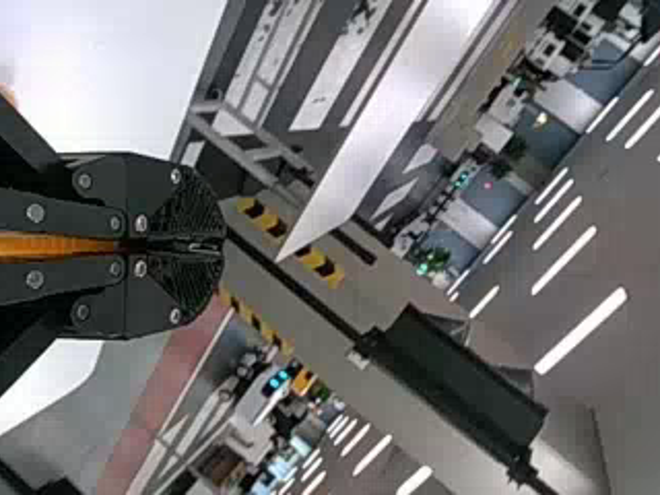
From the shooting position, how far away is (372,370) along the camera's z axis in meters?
2.733

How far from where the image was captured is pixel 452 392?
1774mm

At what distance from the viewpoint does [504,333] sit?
6.291 meters

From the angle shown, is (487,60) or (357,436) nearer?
(487,60)

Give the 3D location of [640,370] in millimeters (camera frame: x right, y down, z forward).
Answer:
(2113, 839, 2852)

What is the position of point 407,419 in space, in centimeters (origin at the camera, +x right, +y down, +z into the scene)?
(48.0, 106.3, 272.2)

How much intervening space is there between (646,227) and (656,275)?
3.710 ft

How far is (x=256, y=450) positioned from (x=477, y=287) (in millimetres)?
6108

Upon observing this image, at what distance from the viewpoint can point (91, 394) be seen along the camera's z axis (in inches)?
122.60

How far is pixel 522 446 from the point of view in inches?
67.66

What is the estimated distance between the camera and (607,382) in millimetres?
3100

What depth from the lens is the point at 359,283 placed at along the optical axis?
273.2cm

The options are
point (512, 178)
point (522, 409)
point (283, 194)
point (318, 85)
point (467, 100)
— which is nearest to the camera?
point (283, 194)

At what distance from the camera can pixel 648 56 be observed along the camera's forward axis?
1093.0 centimetres

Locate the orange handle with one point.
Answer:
[56, 244]

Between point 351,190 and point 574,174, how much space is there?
9.916 metres

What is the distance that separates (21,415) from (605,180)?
8.251 meters

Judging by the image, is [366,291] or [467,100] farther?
[467,100]
